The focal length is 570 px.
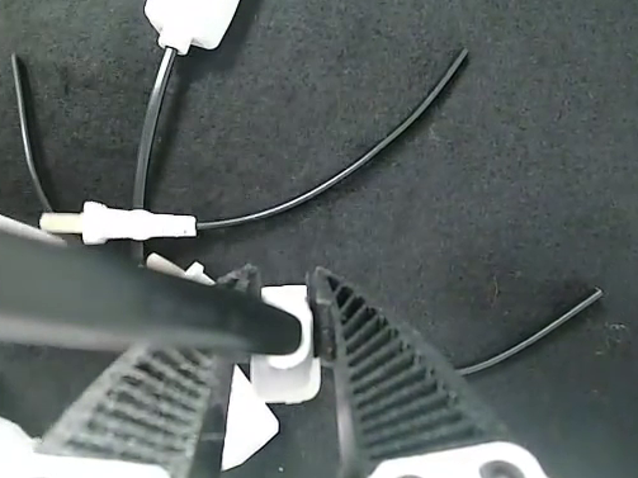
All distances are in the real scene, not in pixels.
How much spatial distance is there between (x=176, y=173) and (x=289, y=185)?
0.045 meters

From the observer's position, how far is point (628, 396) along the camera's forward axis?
20.2cm

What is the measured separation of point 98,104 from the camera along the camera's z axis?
0.762 ft

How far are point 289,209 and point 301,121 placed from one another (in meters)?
0.036

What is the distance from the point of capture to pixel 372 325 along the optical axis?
110 millimetres

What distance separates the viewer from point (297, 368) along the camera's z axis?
0.376 feet

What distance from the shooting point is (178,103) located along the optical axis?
0.230 metres

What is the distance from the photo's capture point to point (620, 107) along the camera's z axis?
0.218 m

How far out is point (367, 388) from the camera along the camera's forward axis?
0.314ft

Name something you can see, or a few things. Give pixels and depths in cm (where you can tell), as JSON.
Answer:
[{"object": "slim white plug", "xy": [130, 221], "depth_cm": 20.7}, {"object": "white outlet block", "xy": [289, 361]}]

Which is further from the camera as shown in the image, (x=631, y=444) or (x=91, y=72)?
(x=91, y=72)

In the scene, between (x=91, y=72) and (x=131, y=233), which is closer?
(x=131, y=233)

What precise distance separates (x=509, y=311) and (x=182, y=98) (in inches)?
5.92

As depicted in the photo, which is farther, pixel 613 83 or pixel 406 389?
pixel 613 83

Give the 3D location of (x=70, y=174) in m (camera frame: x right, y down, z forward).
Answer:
(-0.099, -0.026, 0.228)

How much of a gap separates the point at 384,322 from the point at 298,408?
107mm

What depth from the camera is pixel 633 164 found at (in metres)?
0.215

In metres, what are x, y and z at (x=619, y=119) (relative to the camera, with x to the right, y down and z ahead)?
(0.114, -0.045, 0.218)
